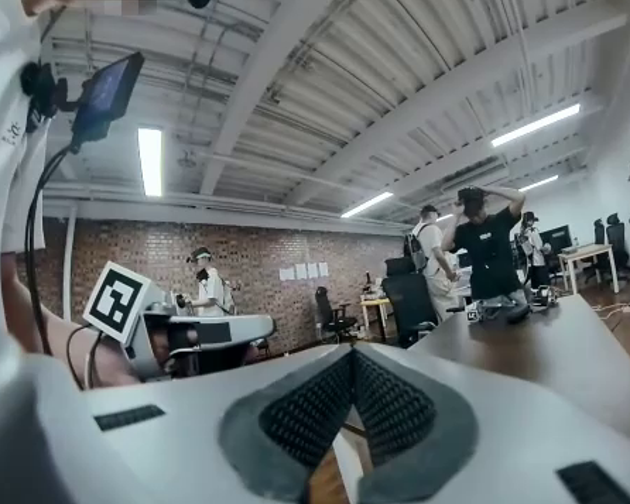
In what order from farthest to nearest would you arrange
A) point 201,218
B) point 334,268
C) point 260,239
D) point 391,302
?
point 334,268
point 260,239
point 201,218
point 391,302

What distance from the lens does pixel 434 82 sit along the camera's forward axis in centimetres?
161.4

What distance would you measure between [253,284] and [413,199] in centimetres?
396.2

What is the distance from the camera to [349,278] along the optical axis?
5015 millimetres

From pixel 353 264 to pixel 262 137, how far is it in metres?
3.619

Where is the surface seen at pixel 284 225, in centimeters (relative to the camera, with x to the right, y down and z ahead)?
(-61.2, -53.3, 427.5)

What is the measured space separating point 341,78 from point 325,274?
12.058 ft

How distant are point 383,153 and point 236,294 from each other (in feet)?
10.906

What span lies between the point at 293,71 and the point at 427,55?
128.3 cm

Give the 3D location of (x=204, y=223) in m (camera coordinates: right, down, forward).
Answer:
(-1.888, -0.458, 3.494)

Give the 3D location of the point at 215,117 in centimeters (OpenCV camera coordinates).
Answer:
(-114.3, -144.6, 205.6)

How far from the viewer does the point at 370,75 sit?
1661 millimetres

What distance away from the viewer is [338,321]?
3723mm

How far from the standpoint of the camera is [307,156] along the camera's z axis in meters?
3.012

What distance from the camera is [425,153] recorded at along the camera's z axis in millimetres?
3022

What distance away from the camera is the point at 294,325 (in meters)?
3.989

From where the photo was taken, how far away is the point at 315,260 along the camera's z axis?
4.606 metres

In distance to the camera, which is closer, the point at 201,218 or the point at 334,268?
the point at 201,218

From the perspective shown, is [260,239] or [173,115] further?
[260,239]

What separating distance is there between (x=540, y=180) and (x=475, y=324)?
523.6cm

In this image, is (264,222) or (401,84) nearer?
(401,84)

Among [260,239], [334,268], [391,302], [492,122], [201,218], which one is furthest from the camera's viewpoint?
[334,268]

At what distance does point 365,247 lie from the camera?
18.336 ft
